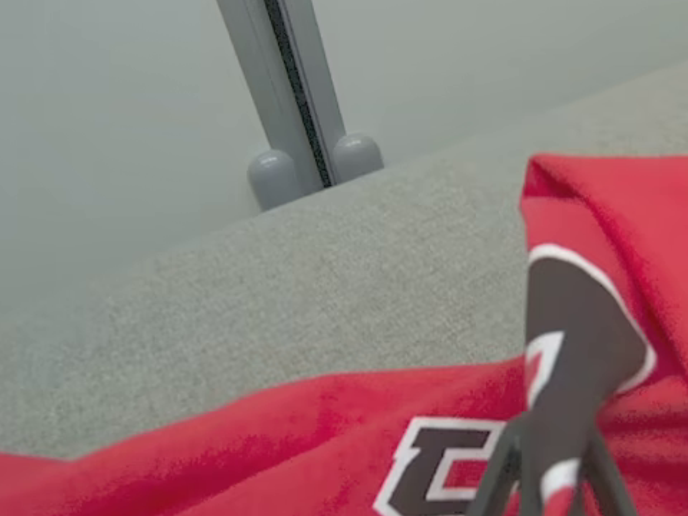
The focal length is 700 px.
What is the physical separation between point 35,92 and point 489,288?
0.43 m

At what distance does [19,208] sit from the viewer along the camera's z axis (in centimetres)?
60.6

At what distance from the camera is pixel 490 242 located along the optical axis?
0.833 feet

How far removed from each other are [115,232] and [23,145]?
0.289ft

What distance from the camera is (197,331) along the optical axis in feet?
0.82

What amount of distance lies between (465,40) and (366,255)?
42.4cm

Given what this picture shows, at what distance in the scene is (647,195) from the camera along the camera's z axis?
4.48 inches

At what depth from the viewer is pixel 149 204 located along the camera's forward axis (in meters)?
0.64

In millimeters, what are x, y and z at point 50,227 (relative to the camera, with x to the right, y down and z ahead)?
(-209, -18, 618)

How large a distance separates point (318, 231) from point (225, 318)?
0.178ft

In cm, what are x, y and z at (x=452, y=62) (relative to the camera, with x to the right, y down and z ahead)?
(9.5, -16.8, 64.3)

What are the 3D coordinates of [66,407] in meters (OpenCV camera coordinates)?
(-0.080, 0.046, 0.235)

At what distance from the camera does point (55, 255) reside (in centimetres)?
63.0

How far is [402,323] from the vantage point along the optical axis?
22.8cm

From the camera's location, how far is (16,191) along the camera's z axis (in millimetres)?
598

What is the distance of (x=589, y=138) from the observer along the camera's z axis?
0.995ft
